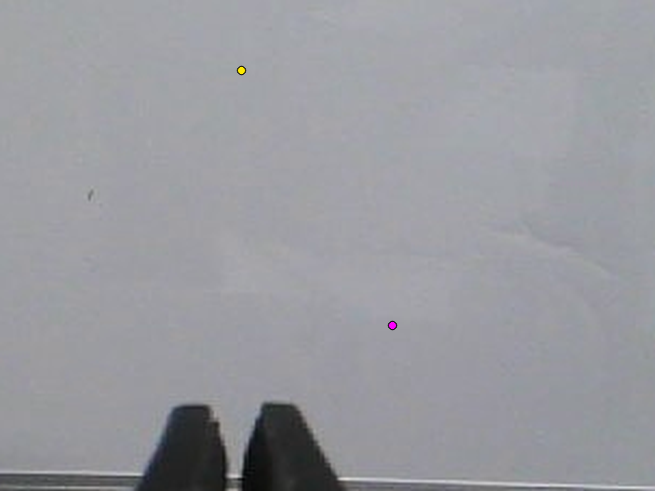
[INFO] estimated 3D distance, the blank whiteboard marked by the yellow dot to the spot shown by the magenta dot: 84 mm
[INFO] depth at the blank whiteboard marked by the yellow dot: 267 mm
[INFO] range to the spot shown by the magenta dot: 299 mm
